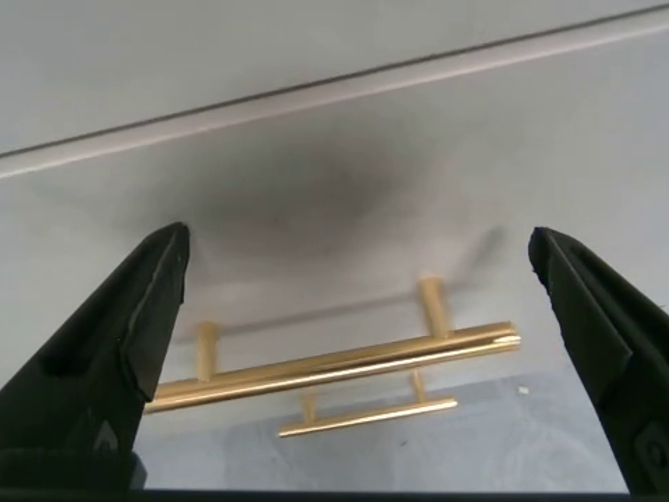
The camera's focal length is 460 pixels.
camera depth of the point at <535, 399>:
58.0 cm
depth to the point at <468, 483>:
54.5 cm
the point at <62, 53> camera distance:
10.6 cm
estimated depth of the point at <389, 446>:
58.8 cm
